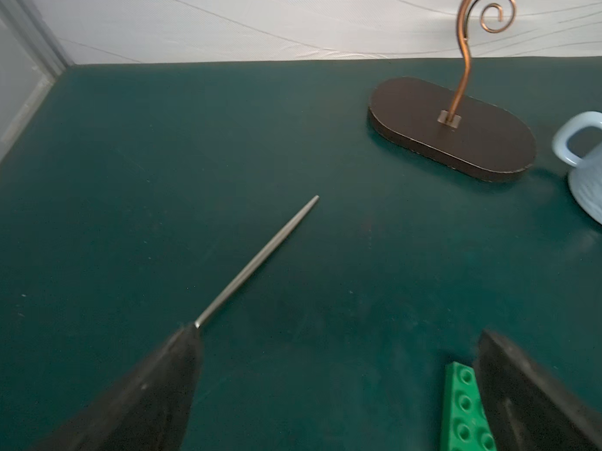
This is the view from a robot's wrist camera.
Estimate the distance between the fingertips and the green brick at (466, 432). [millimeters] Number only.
180
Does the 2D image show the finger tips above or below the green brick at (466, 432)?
above
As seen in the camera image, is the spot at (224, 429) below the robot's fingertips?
yes
